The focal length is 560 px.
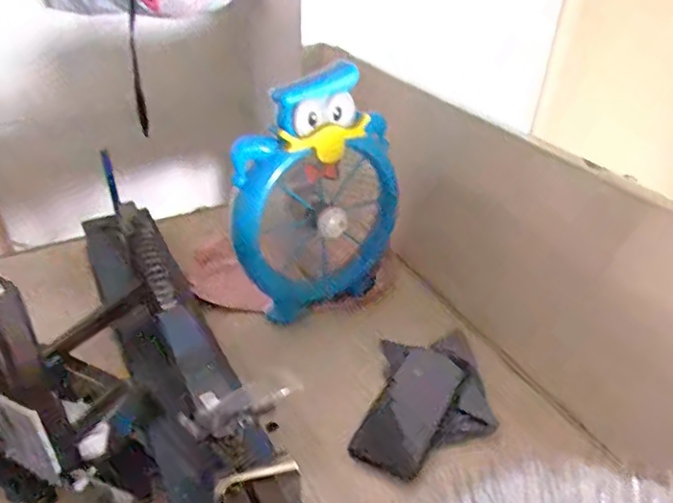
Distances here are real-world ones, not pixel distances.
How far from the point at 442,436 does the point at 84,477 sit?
1.118 feet

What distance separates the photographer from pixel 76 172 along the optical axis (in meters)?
1.253

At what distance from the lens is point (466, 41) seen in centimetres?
137.5

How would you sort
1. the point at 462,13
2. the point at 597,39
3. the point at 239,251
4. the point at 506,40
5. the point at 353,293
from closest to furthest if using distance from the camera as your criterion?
the point at 239,251
the point at 353,293
the point at 462,13
the point at 506,40
the point at 597,39

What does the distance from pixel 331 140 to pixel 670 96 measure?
194.0 centimetres

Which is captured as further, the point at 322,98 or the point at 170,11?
the point at 170,11

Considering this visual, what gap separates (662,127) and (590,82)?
1.101ft

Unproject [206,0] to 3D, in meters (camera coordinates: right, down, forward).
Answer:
(-0.222, -0.429, 0.952)

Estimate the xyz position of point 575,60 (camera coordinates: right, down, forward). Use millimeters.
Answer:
(866, -692, 2022)

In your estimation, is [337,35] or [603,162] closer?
[337,35]

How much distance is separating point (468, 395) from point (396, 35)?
869mm

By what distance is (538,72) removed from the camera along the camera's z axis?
1.578 m

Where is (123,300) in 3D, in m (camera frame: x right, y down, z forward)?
(-0.239, 0.056, 0.627)

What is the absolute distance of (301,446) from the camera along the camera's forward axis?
0.608 m

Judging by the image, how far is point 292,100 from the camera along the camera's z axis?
23.77 inches

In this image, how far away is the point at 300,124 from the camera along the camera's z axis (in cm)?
61.8

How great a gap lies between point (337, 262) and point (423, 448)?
0.957 feet

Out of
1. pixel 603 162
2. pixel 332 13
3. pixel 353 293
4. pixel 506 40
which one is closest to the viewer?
pixel 353 293

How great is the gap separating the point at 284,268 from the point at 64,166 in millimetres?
796

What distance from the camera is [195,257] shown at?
841 mm

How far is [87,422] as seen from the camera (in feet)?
1.560

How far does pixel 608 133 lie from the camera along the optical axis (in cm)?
217.3

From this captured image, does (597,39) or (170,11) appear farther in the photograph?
(597,39)
